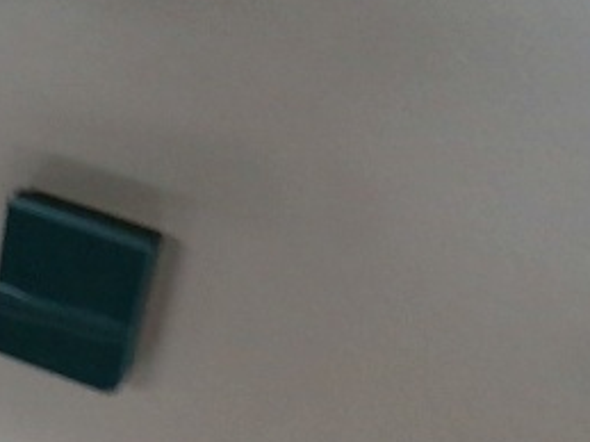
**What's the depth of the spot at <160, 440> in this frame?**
17.0 inches

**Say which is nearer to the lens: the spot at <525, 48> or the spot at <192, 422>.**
the spot at <525, 48>

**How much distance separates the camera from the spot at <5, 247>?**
15.5 inches

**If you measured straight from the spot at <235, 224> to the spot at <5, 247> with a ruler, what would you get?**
4.2 inches

